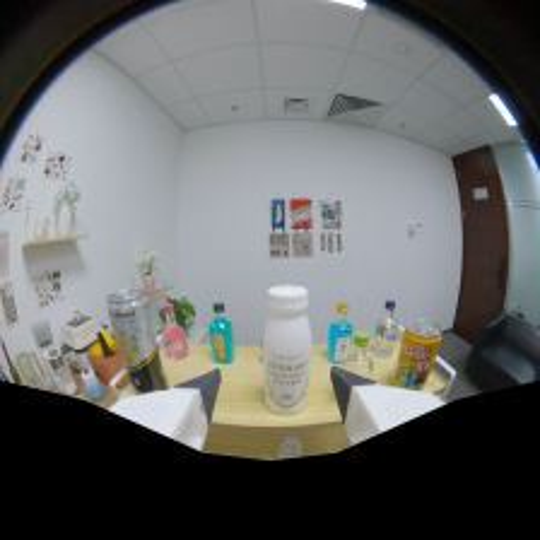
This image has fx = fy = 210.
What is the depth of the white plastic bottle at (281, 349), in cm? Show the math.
Physical size ≈ 4.5 cm
Edge pixels: (263, 349), (309, 349)
Size in the image = 309 - 263 = 46 px
Distance = focal length * physical size / size in the image = 210 * 4.5 / 46 = 20.5 cm
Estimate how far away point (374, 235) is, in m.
1.964
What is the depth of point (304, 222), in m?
1.972
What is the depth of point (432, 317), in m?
2.083
